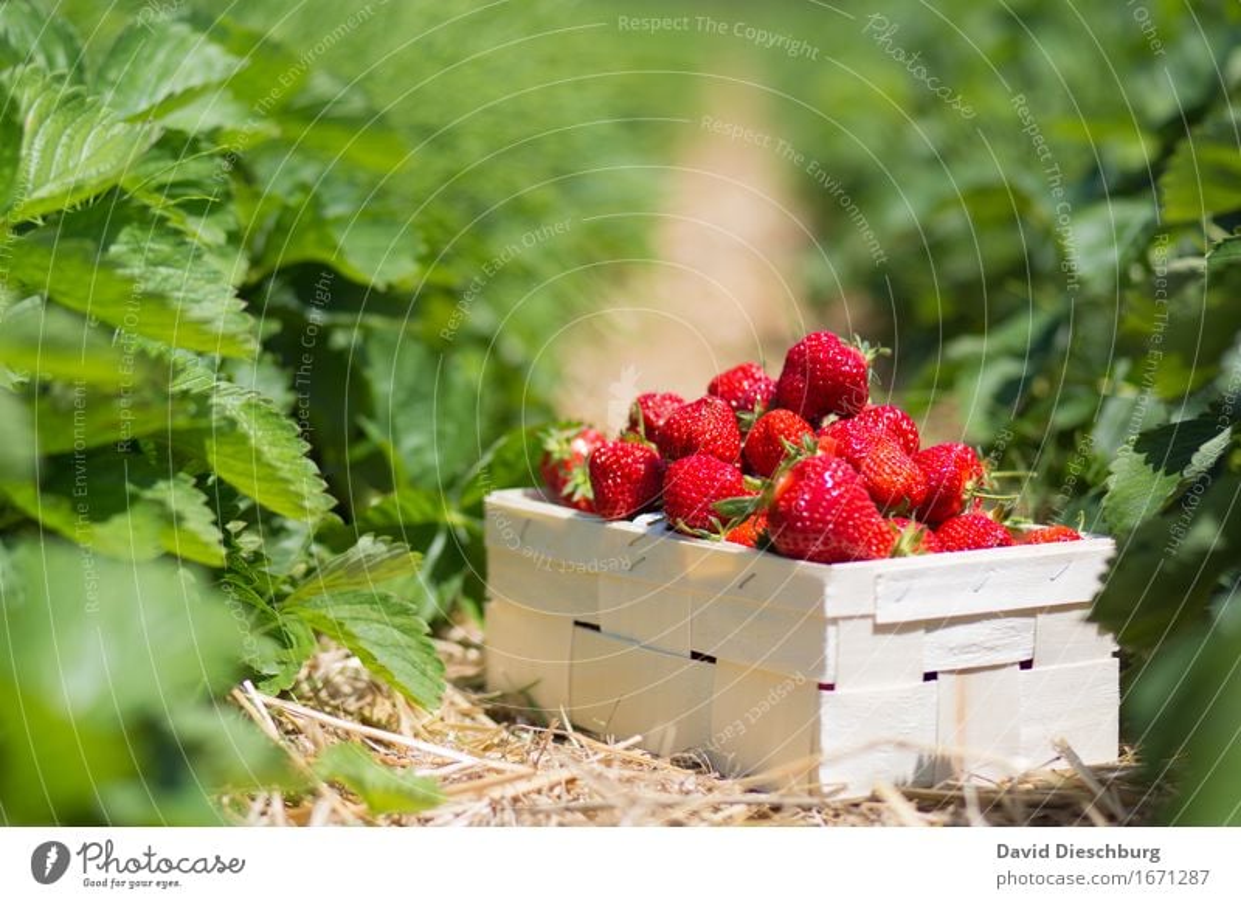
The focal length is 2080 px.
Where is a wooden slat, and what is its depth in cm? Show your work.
Position in the image: (990, 581)
Edges: (875, 596), (1105, 565)
Size in pixels = √((1105 − 875)² + (596 − 565)²) = 232 px
Real size ≈ 8.1 cm
Depth = focal length × real size ÷ size in pixels = 2080 × 8.1 ÷ 232 = 72.6 cm
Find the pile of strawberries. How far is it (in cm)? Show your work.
Position in the image: (787, 467)
Edges: (545, 444), (1080, 537)
Size in pixels = √((1080 − 545)² + (537 − 444)²) = 543 px
Real size ≈ 20.1 cm
Depth = focal length × real size ÷ size in pixels = 2080 × 20.1 ÷ 543 = 77.0 cm
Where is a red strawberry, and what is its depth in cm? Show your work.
Position in the image: (827, 515)
Edges: (776, 487), (891, 550)
Size in pixels = √((891 − 776)² + (550 − 487)²) = 131 px
Real size ≈ 4.5 cm
Depth = focal length × real size ÷ size in pixels = 2080 × 4.5 ÷ 131 = 71.5 cm
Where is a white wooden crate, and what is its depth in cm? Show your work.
Position in the image: (802, 649)
Edges: (490, 612), (1114, 686)
Size in pixels = √((1114 − 490)² + (686 − 612)²) = 628 px
Real size ≈ 22.5 cm
Depth = focal length × real size ÷ size in pixels = 2080 × 22.5 ÷ 628 = 74.5 cm
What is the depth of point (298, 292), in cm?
93.1
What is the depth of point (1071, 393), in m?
1.005
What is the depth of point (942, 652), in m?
0.732
